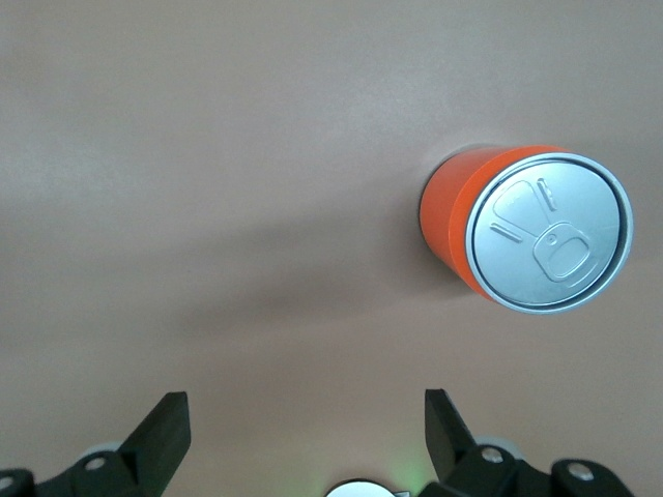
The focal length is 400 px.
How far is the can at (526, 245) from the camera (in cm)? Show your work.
Actual span ≈ 17.0 cm
Opposite edges: (526, 146), (526, 312)
Apparent span = 312 − 146 = 166 px
Depth = focal length × actual span / apparent span = 400 × 17.0 / 166 = 41.0 cm
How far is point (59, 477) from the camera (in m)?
0.109
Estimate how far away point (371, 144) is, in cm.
57.9
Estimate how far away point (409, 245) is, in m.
0.612
